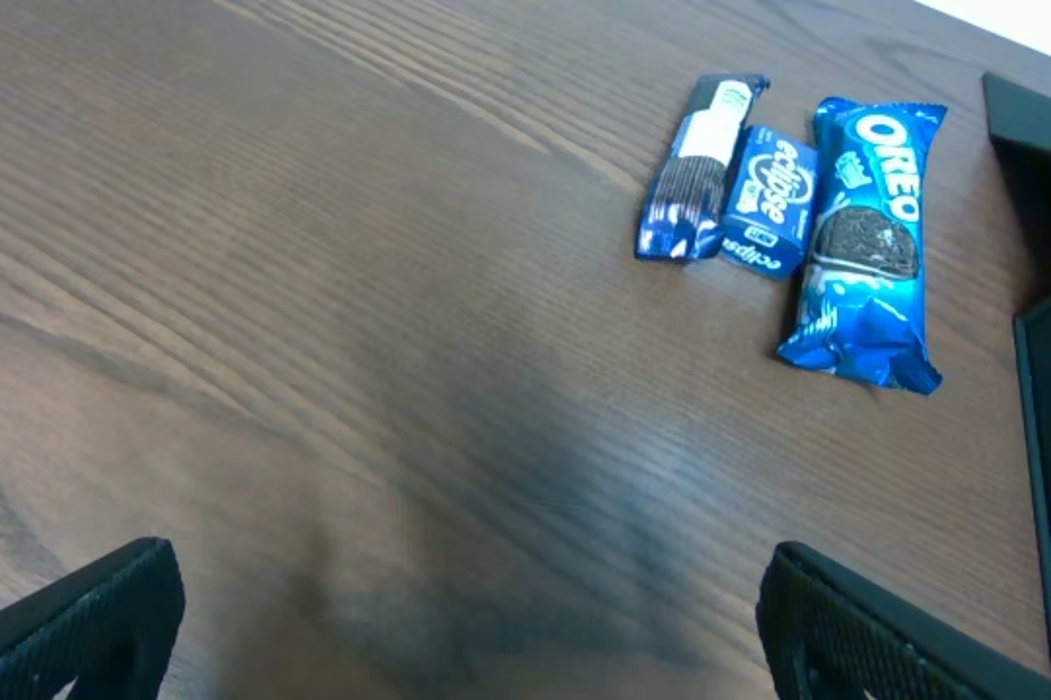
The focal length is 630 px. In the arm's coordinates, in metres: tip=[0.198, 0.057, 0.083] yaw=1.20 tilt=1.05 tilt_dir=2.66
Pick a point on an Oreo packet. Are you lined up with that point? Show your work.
Oreo packet: pixel (857, 339)
Going straight down, the gripper lands at: (396, 660)
Error right in the picture ≈ 0.159 m
Error up in the picture ≈ 0.107 m
Picture right, in the arm's axes = (cos(yaw), sin(yaw)) = (cos(1.20), sin(1.20)) = (0.362, 0.932)
Picture up, in the arm's axes = (-sin(yaw), cos(yaw)) = (-0.932, 0.362)
Move = error right · picture right + error up · picture up = 0.159 · (0.362, 0.932) + 0.107 · (-0.932, 0.362) = (-0.042, 0.187) m
New position = tip + move = (0.198, 0.057) + (-0.042, 0.187) = (0.156, 0.244) m
Distance to move = √((-0.042)² + 0.187²) = 0.192 m
Lined up (within 0.02 m)? 0.192 ≥ 0.02, so no
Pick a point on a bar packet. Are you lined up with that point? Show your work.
Bar packet: pixel (680, 230)
Going straight down, the gripper lands at: (396, 660)
Error right in the picture ≈ 0.104 m
Error up in the picture ≈ 0.160 m
Picture right, in the arm's axes = (cos(yaw), sin(yaw)) = (cos(1.20), sin(1.20)) = (0.362, 0.932)
Picture up, in the arm's axes = (-sin(yaw), cos(yaw)) = (-0.932, 0.362)
Move = error right · picture right + error up · picture up = 0.104 · (0.362, 0.932) + 0.160 · (-0.932, 0.362) = (-0.111, 0.155) m
New position = tip + move = (0.198, 0.057) + (-0.111, 0.155) = (0.087, 0.212) m
Distance to move = √((-0.111)² + 0.155²) = 0.191 m
Lined up (within 0.02 m)? 0.191 ≥ 0.02, so no
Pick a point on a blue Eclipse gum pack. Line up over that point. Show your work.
Blue Eclipse gum pack: pixel (765, 222)
Going straight down, the gripper lands at: (396, 660)
Error right in the picture ≈ 0.142 m
Error up in the picture ≈ 0.168 m
Picture right, in the arm's axes = (cos(yaw), sin(yaw)) = (cos(1.20), sin(1.20)) = (0.362, 0.932)
Picture up, in the arm's axes = (-sin(yaw), cos(yaw)) = (-0.932, 0.362)
Move = error right · picture right + error up · picture up = 0.142 · (0.362, 0.932) + 0.168 · (-0.932, 0.362) = (-0.105, 0.193) m
New position = tip + move = (0.198, 0.057) + (-0.105, 0.193) = (0.093, 0.250) m
Distance to move = √((-0.105)² + 0.193²) = 0.220 m
Lined up already (within 0.02 m)? 0.220 ≥ 0.02, so no
